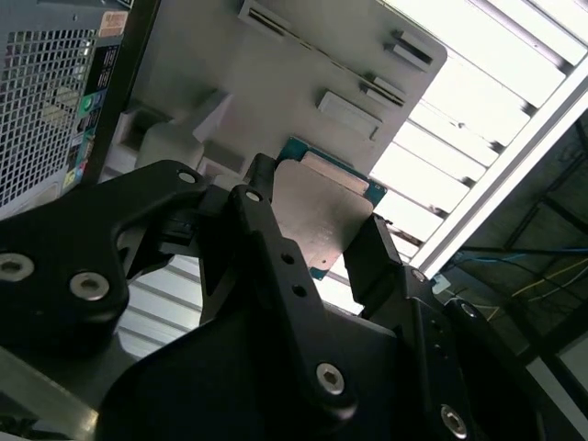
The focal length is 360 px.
**Question:** How far away does the surface at <554, 107> sit from the point where this was shot in inches?
**Answer:** It's roughly 12.4 inches from the lens.

**Question:** The surface at <456, 70> and the surface at <130, 61>: distance in inches?
**Answer:** Roughly 10.5 inches in a straight line.

**Question:** I need the actual distance from the surface at <567, 424> to the surface at <403, 341>, not the on-screen one. In inches, please.
**Answer:** Looks like 1.5 inches.

**Question:** What is the Euclidean distance between the surface at <584, 310> and the surface at <571, 306> in inches?
**Answer:** The distance is about 1.9 inches.

**Question:** depth of the surface at <130, 61>
In inches, please.
**Answer:** Estimated at 11.3 inches.

**Question:** Give the depth of the surface at <584, 310> relative to the camera. In inches, please.
**Answer:** Maybe 56.6 inches.

